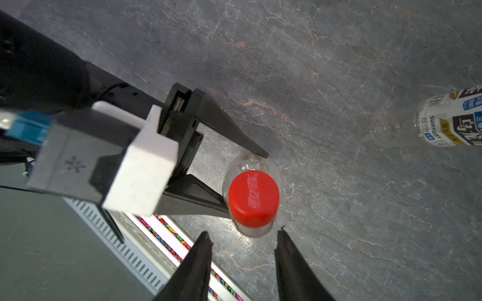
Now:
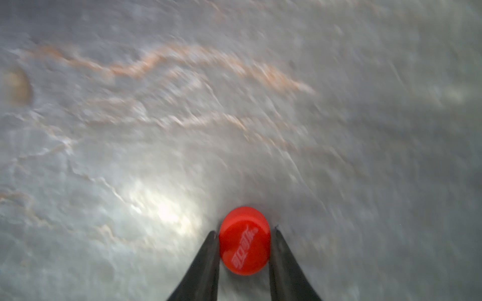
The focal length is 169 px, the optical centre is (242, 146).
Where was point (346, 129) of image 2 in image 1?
[299, 140]
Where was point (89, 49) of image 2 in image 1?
[230, 97]
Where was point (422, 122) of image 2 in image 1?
[321, 144]
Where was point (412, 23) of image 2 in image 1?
[325, 115]
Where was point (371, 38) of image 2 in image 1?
[313, 116]
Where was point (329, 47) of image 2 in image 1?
[300, 115]
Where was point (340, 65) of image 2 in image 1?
[302, 122]
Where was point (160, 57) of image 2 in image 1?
[250, 105]
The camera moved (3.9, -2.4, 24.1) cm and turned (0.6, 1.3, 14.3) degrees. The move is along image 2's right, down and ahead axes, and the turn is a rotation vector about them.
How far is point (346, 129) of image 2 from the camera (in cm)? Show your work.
In image 1: (299, 140)
Lens distortion: small
Corrected for the turn = (299, 140) rotated by (-0.6, -1.3, -14.3) degrees = (292, 128)
Disparity in x = 292 - 346 = -54 px
Pixels from centre = 292 - 242 = 50 px
Depth = (focal length * move right - pixels from centre * move ahead) / disparity = (169 * 3.9 - 50 * 24.1) / (-54) = (659.1 - 1205) / (-54) = -545.9 / (-54) = 10.1 cm
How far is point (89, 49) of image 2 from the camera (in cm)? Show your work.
In image 1: (230, 97)
Lens distortion: small, but non-square pixels can throw off triangulation
Depth by eye ~ 10.3 cm
